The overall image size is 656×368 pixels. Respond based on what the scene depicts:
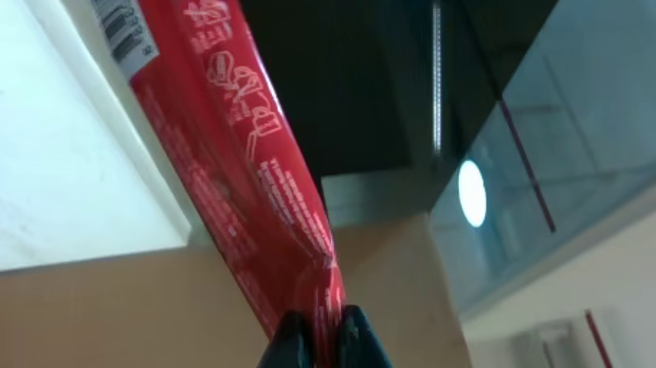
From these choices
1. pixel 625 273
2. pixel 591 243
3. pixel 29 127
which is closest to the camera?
pixel 29 127

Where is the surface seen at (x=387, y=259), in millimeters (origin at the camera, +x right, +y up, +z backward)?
(94, -119, -743)

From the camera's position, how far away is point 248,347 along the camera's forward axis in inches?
26.98

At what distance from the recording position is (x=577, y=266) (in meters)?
1.175

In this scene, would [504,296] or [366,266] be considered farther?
[504,296]

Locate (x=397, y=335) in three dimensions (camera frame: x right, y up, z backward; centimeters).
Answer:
(10.0, -21.8, -67.9)

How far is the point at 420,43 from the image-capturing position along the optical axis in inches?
22.32

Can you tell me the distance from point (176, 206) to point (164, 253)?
16.2 centimetres

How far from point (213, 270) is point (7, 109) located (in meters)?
0.410

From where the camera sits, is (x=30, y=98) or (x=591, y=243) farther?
(x=591, y=243)

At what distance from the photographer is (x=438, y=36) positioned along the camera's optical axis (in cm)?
56.0

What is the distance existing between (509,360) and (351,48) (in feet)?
7.289

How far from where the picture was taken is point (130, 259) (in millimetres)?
759

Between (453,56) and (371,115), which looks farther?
(371,115)

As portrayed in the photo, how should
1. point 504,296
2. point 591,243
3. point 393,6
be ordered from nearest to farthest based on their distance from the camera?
point 393,6
point 591,243
point 504,296

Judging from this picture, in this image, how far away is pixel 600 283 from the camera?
1.329 m

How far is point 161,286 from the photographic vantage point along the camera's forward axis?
73.4 cm

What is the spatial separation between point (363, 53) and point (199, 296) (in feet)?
1.454

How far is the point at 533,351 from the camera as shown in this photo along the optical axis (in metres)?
2.356

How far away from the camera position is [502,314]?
1.602 meters

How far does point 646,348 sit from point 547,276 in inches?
41.63

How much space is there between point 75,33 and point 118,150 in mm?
173

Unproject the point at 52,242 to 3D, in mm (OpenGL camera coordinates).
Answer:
(-413, -87, -685)
